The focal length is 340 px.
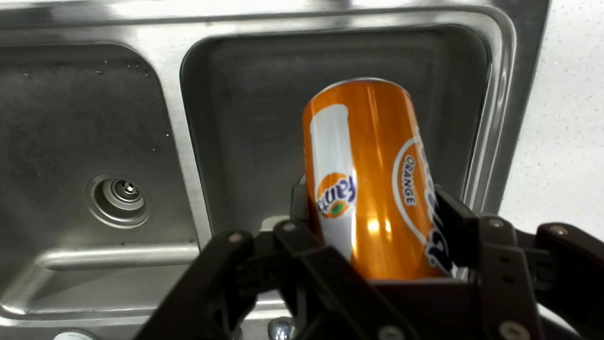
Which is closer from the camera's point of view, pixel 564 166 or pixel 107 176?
pixel 564 166

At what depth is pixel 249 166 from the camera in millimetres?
582

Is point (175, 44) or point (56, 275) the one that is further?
point (56, 275)

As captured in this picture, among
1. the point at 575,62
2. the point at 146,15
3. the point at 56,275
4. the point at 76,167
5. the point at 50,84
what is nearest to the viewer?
the point at 146,15

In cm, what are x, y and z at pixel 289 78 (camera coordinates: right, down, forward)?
(-2.4, -13.2, 51.7)

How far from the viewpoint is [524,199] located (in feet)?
1.568

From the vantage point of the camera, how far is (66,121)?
54.5cm

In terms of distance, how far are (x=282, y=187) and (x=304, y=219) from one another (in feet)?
1.548

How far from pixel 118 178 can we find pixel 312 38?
1.355 feet

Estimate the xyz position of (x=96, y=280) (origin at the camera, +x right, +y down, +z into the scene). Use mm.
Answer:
(-378, 207, 623)

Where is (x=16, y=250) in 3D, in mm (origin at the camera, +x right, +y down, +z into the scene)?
(-512, 151, 611)

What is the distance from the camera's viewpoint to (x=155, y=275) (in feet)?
2.055

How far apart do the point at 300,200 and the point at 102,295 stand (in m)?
0.607

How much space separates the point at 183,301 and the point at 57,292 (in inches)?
27.00

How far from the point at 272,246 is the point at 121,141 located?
53.4 cm

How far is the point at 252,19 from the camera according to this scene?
14.27 inches

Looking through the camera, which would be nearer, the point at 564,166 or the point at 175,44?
the point at 175,44

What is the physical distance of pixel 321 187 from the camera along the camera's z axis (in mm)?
146

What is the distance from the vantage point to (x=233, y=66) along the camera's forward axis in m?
0.503

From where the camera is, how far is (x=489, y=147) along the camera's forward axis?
435 millimetres

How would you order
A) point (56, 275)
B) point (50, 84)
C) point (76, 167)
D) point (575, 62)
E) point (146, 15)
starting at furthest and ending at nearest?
1. point (56, 275)
2. point (76, 167)
3. point (50, 84)
4. point (575, 62)
5. point (146, 15)

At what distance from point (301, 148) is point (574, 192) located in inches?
15.60

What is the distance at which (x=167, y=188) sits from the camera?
611mm
